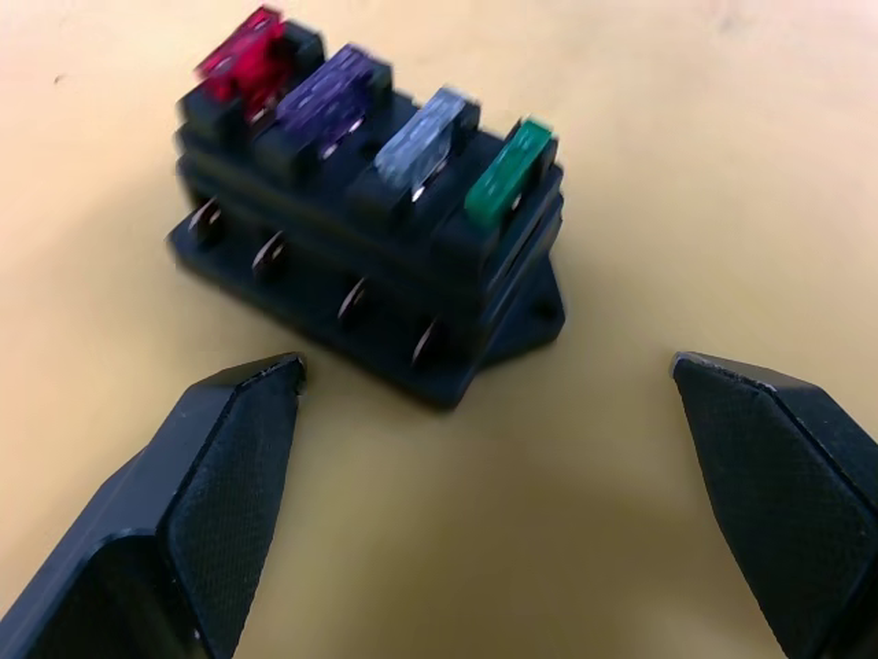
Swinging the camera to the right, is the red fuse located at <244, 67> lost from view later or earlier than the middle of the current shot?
earlier
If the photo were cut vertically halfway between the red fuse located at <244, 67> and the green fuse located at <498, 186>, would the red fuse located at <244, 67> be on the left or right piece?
left
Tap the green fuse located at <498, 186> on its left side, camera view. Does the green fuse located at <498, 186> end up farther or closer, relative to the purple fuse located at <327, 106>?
farther
